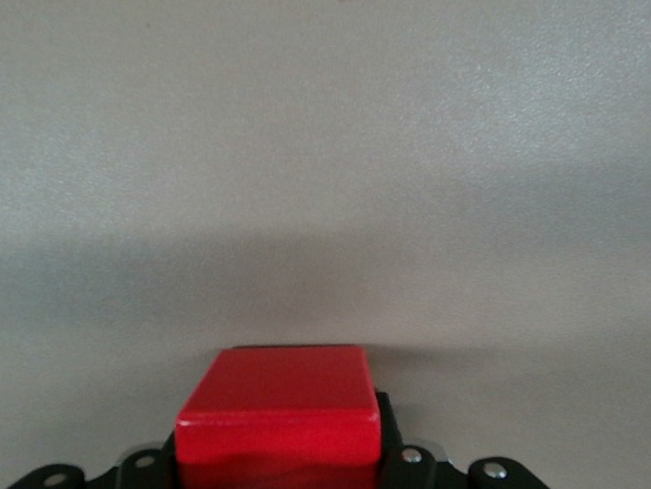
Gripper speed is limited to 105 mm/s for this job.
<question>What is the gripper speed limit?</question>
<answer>The gripper speed limit is 105 mm/s.</answer>
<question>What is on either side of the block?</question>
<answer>Black gripper parts are on the left and right of the block.</answer>
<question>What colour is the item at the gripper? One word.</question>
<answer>Red</answer>
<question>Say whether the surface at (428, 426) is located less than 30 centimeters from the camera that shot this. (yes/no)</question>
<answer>yes</answer>
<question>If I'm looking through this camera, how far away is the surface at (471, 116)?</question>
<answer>roughly 14 centimeters</answer>
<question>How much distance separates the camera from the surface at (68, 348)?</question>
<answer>roughly 15 centimeters</answer>
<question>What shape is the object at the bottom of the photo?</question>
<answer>It is a rectangular block with slightly rounded edges.</answer>
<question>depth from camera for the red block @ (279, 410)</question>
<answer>roughly 11 centimeters</answer>
